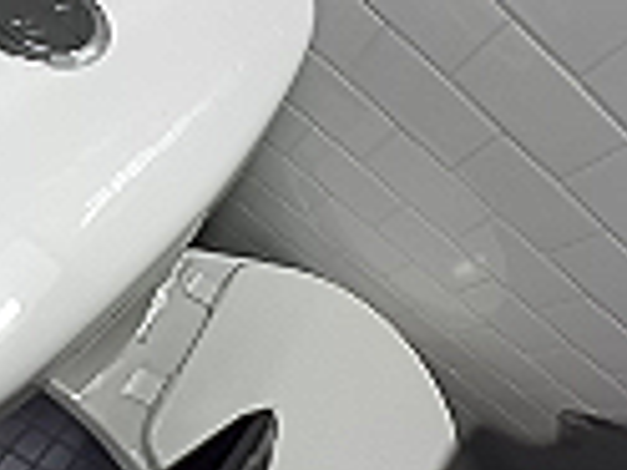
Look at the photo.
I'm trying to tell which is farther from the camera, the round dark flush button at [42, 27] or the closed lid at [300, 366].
the closed lid
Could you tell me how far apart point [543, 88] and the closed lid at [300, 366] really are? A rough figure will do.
42 centimetres
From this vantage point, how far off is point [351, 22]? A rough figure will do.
43 centimetres
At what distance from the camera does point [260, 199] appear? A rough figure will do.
68 centimetres
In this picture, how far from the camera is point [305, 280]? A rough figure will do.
65 centimetres
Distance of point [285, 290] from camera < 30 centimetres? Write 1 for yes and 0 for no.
0
